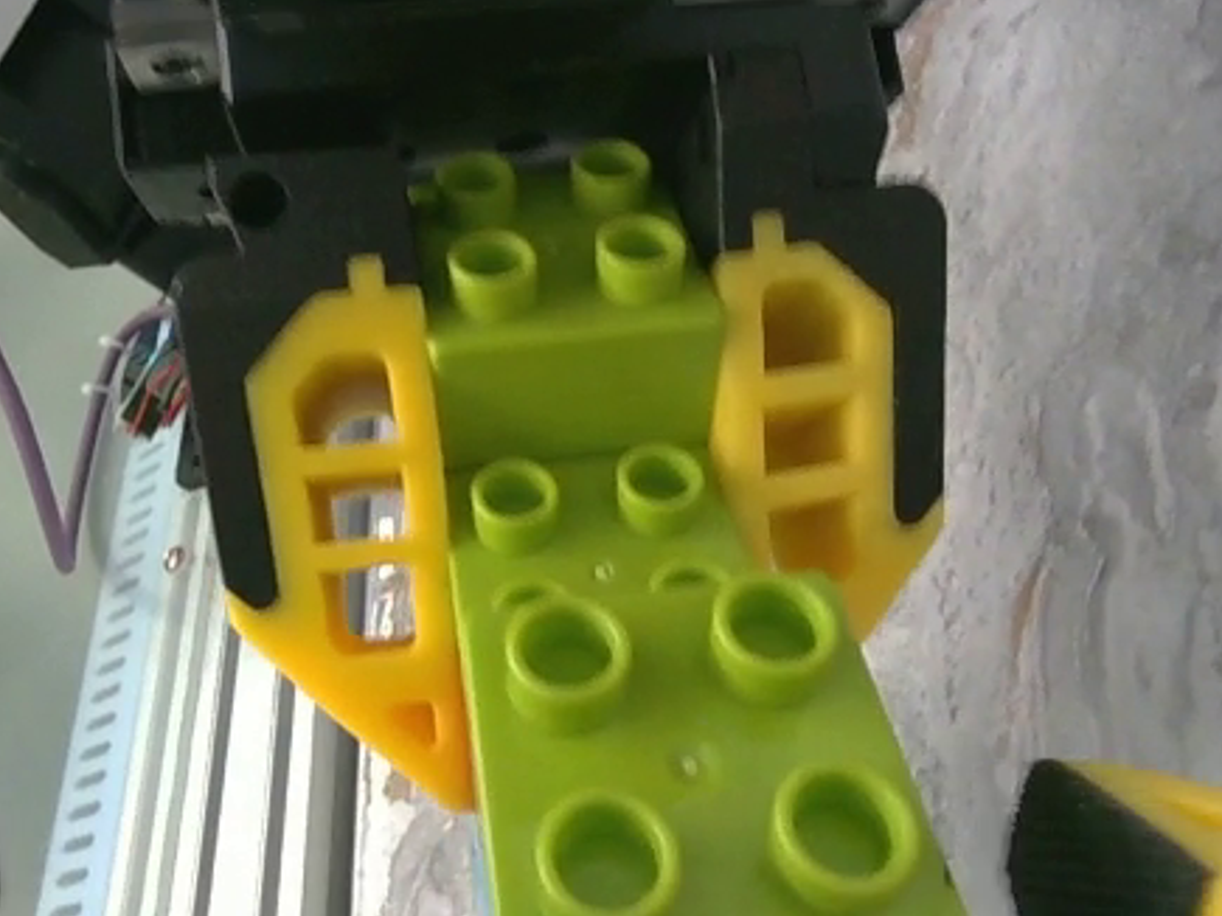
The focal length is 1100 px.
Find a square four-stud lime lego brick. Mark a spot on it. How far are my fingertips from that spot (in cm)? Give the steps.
Where the fingertips would meet: at (499, 826), depth ≈ 9.3 cm
Square four-stud lime lego brick: at (712, 844), depth ≈ 7.6 cm
Ahead = object depth − fingertip depth = 7.6 − 9.3 = -1.7 cm
Right of the fingertips ≈ 1.5 cm
Down from the fingertips ≈ -0.5 cm
Straight-line distance = √(ahead² + right² + down²) = √((-1.7)² + 1.5² + (-0.5)²) = 2.3 cm
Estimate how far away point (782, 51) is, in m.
0.119
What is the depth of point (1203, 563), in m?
0.201
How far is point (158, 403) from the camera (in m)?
0.456
